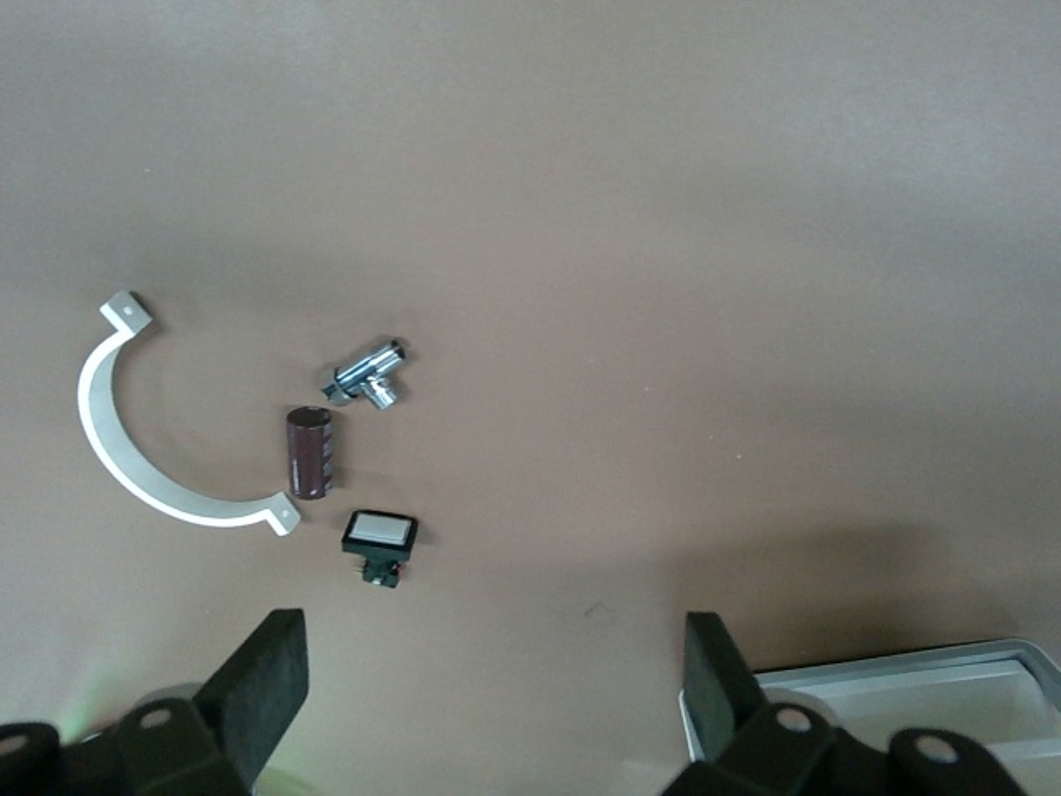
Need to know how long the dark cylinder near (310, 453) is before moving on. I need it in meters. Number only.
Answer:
0.067
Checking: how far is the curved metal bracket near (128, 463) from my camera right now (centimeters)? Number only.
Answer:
46.7
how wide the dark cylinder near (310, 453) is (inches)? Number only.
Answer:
1.2
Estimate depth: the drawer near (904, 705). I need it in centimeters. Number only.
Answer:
51.4
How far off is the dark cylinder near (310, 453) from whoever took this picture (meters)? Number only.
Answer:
0.443
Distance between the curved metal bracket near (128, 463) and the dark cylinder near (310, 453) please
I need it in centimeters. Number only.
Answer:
14.5
